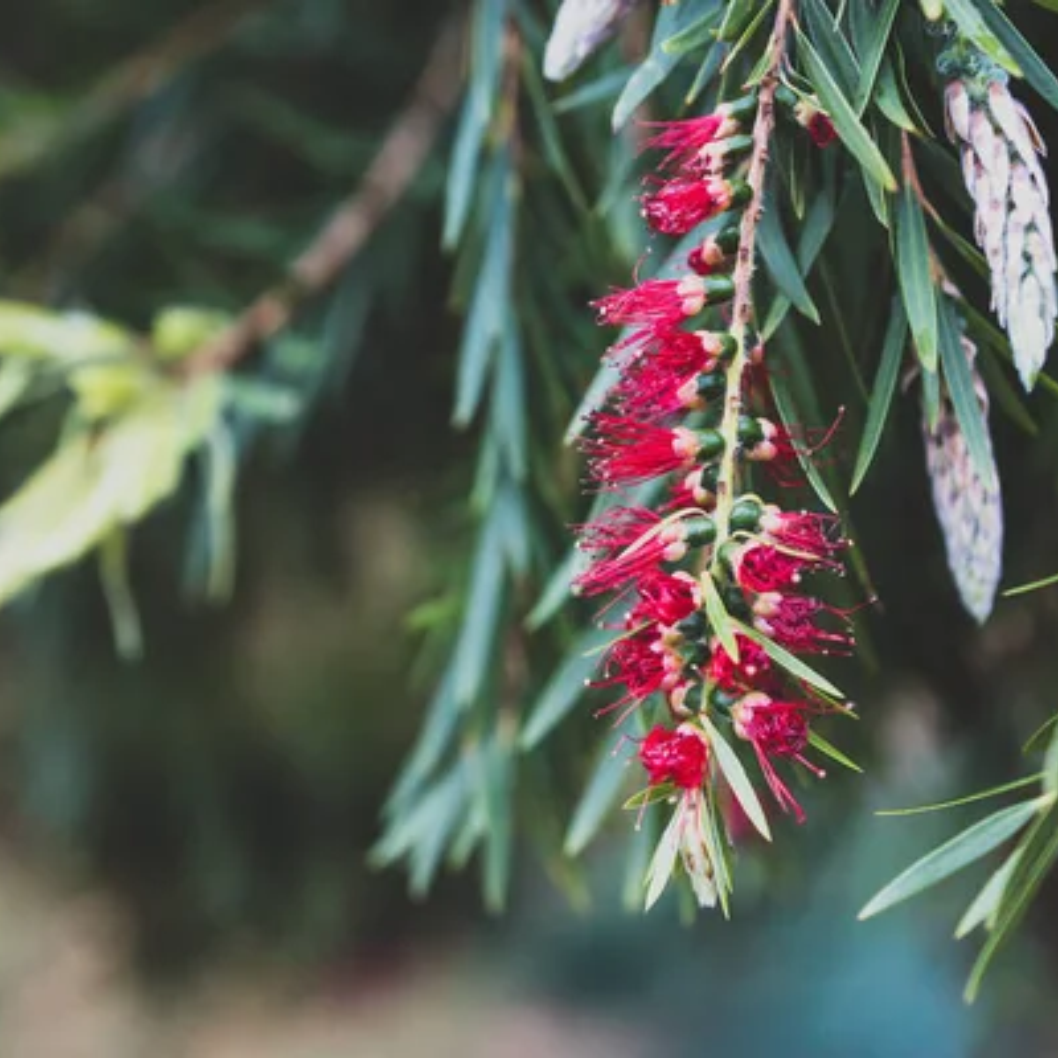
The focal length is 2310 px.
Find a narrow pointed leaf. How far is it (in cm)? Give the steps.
Pixel: (953, 855)
Opposite edges: (858, 916), (1040, 800)
Size in the image = sqrt((1040 - 858)^2 + (916 - 800)^2) = 216 px
Real size: about 4.0 cm
Distance = focal length * real size / size in the image = 2310 * 4.0 / 216 = 42.8 cm
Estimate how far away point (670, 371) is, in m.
0.401
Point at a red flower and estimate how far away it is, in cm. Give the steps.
Pixel: (641, 450)
Opposite edges: (583, 450), (718, 448)
Size in the image = sqrt((718 - 583)^2 + (450 - 448)^2) = 135 px
Real size: about 2.4 cm
Distance = focal length * real size / size in the image = 2310 * 2.4 / 135 = 41.1 cm
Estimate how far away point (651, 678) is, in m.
0.395
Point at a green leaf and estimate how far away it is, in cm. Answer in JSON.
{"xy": [1043, 847], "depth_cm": 41.6}
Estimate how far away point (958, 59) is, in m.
0.400
